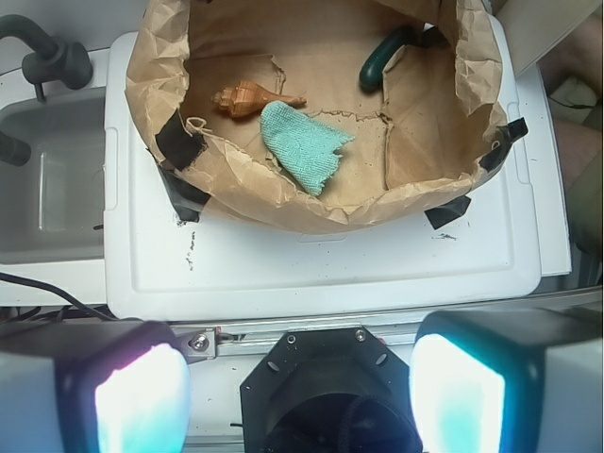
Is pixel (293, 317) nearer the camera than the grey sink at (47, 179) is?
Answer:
yes
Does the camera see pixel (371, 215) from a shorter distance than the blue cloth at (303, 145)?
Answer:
yes
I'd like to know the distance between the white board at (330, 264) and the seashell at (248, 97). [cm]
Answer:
The Euclidean distance from the white board at (330, 264) to the seashell at (248, 97) measures 16.9 cm.
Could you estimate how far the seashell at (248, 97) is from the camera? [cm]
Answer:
The camera is separated from the seashell at (248, 97) by 27.7 cm.
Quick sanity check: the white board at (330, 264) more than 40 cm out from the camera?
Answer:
no
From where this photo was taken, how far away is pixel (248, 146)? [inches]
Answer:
Measured from the camera, pixel (248, 146) is 11.7 in away.
